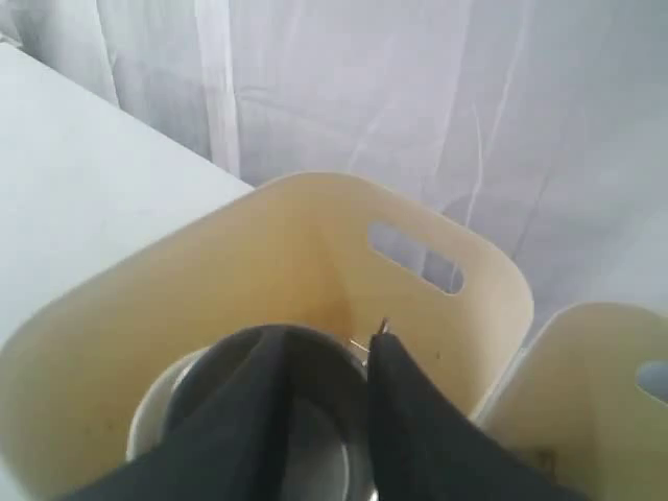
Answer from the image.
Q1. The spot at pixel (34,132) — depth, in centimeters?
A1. 64.6

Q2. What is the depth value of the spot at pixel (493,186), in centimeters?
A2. 47.1

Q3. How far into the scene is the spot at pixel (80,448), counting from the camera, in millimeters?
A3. 249

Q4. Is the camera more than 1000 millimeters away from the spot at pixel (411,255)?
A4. No.

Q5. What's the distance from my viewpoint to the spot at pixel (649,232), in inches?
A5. 15.8

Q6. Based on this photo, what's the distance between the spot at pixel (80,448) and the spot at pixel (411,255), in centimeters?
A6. 37.0

